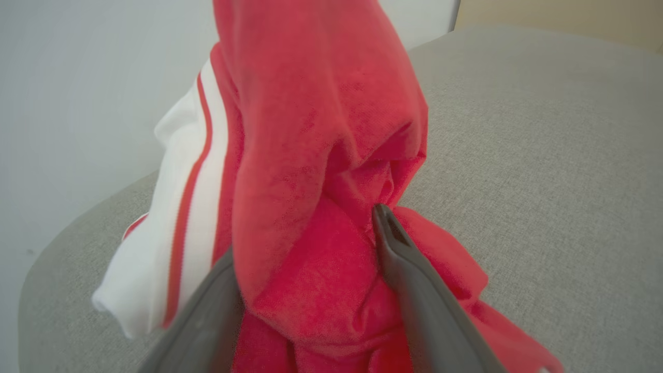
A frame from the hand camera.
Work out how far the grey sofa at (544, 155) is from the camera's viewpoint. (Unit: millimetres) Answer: 245 mm
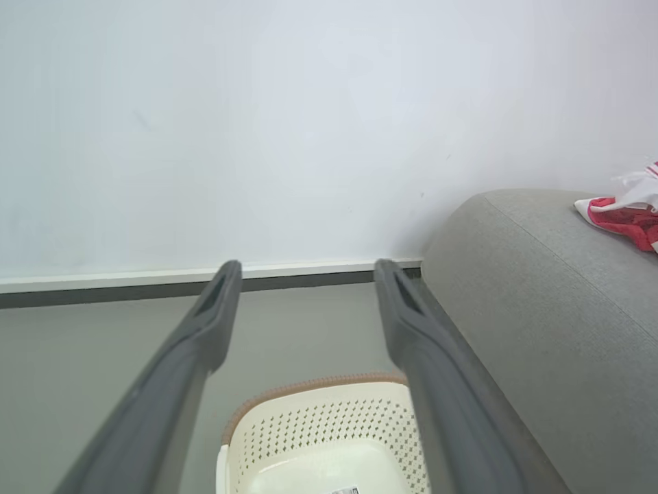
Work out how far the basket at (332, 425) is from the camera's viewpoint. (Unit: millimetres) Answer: 502 mm
